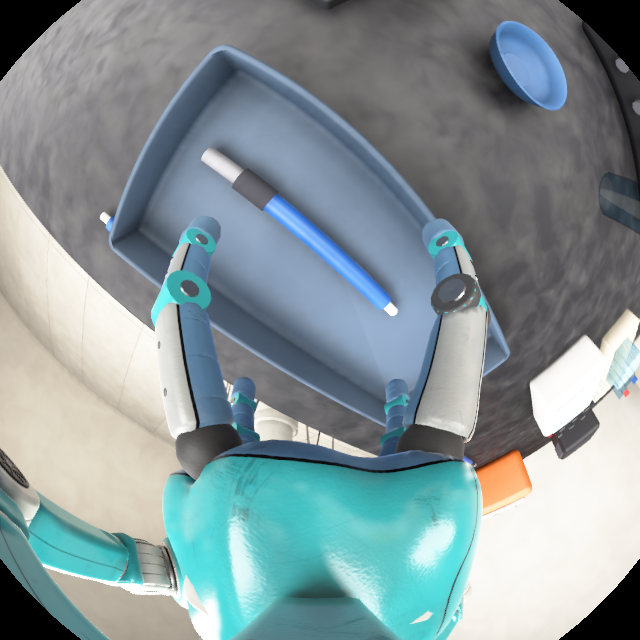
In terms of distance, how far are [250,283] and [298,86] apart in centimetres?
16.5

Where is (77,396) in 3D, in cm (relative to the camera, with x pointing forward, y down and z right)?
(168.2, 89.7, -284.3)

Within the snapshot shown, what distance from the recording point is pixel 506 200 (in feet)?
0.529

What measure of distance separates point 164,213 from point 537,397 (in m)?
0.589

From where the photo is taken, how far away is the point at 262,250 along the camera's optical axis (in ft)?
0.634

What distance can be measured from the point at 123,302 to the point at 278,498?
32.0 cm

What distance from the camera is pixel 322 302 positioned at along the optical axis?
0.731 ft

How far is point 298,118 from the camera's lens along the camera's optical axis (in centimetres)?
13.1

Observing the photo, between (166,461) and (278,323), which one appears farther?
(166,461)

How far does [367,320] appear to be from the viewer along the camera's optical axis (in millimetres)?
234

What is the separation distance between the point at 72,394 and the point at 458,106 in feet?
11.567

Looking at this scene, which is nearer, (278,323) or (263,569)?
(263,569)

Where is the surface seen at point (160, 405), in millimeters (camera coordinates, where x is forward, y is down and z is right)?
(1841, 814, -1519)

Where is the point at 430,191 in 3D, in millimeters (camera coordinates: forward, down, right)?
(167, -108, 93)

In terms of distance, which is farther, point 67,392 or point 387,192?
point 67,392

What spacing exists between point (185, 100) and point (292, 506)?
20.0cm

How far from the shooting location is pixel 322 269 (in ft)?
0.668

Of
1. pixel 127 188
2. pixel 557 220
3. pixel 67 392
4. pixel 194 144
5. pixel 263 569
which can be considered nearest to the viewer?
pixel 263 569

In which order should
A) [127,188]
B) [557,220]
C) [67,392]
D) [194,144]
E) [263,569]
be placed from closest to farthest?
[263,569] < [127,188] < [194,144] < [557,220] < [67,392]

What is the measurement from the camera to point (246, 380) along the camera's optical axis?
15.1 cm

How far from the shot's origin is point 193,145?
0.449 ft

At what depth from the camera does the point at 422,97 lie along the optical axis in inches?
4.68

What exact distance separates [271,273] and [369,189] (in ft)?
0.356
